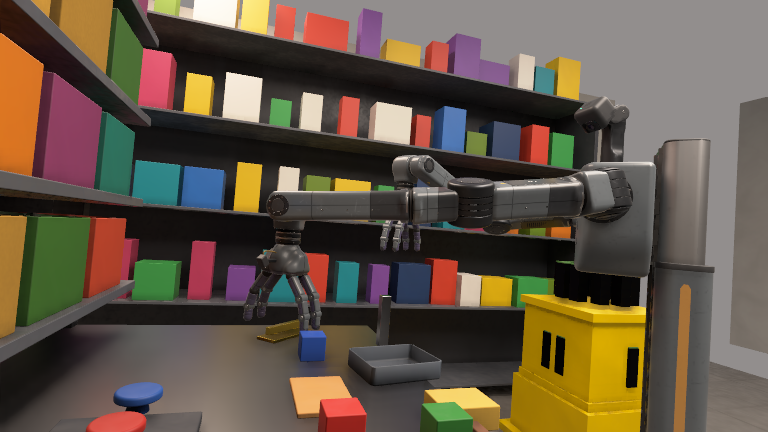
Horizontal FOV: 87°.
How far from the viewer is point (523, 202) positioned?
911 mm

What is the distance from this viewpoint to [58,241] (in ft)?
2.028

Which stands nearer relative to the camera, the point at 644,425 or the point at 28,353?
the point at 28,353

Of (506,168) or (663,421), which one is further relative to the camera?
(506,168)

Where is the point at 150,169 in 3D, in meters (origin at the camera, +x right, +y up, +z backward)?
(-1.232, 0.245, -2.150)

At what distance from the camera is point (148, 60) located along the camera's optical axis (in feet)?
7.083

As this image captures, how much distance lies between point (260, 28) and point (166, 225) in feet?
4.311

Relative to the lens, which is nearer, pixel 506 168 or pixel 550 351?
pixel 550 351

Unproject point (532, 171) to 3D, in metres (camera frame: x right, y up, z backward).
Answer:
(1.131, 0.339, -3.105)

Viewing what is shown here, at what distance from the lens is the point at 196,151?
2.581 metres

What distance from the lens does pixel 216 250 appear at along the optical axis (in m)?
2.609

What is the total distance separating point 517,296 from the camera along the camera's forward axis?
2817 millimetres

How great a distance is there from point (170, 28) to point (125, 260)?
1.306 m

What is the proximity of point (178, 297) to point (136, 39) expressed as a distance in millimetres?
1724

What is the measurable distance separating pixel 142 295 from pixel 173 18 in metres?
1.476

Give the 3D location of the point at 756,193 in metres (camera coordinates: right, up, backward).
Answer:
(4.454, 0.269, -4.875)

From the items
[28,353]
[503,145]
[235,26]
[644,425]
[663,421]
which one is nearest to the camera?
[28,353]

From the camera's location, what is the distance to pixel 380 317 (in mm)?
968

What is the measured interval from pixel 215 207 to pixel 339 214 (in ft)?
5.360

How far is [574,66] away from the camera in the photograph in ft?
9.963

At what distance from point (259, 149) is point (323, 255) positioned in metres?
0.853

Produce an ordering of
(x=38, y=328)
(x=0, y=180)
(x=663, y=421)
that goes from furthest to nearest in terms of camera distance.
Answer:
(x=663, y=421) > (x=38, y=328) > (x=0, y=180)

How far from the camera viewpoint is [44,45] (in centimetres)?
54.9
